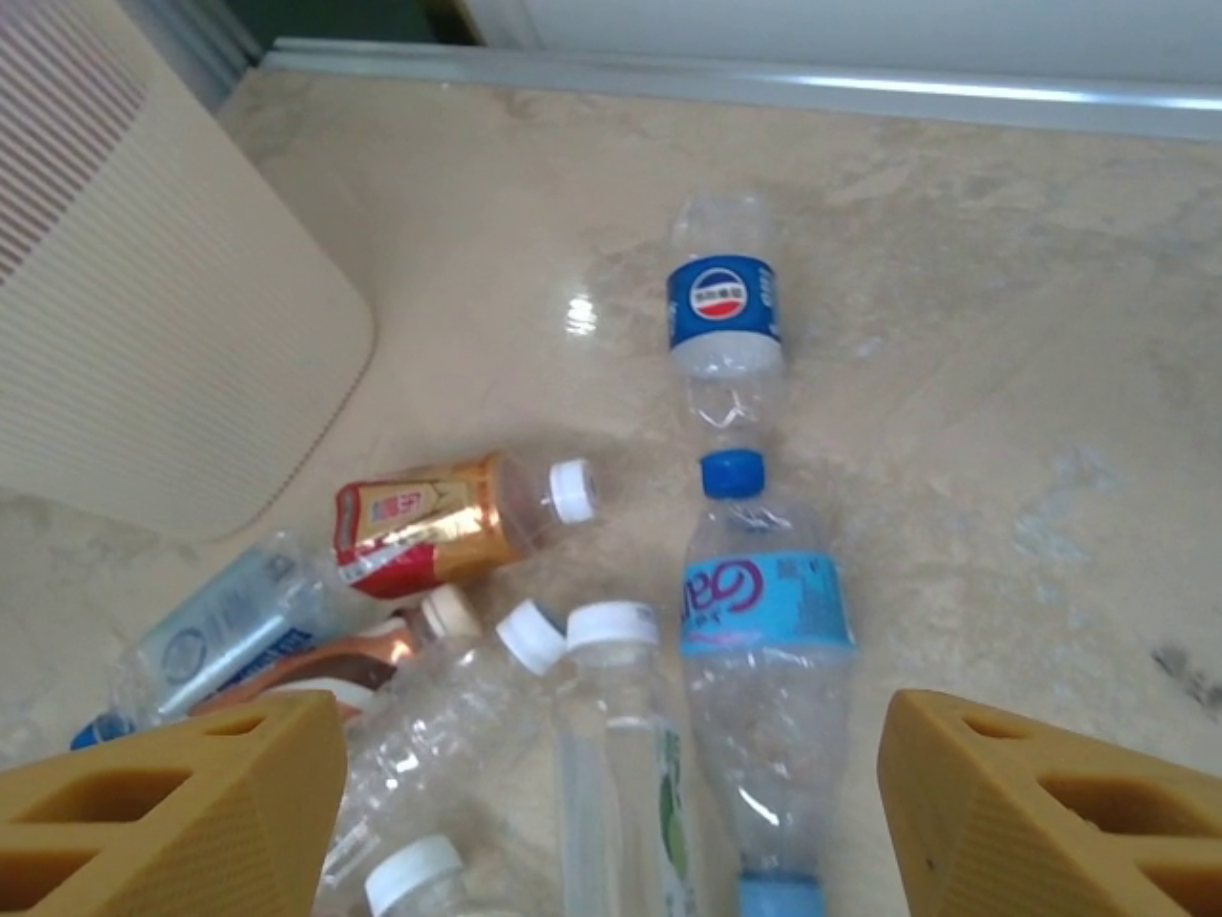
Question: Starting your eye at the white cap at (531, 639) in the image and moving it to the blue-labelled bottle at (770, 650), does your gaze move right or left?
A) right B) left
Answer: A

Question: If x increases rightward in the image, is the image x of the white cap at (531, 639) minus the image x of the blue-labelled bottle at (770, 650) negative or positive?
A) positive B) negative
Answer: B

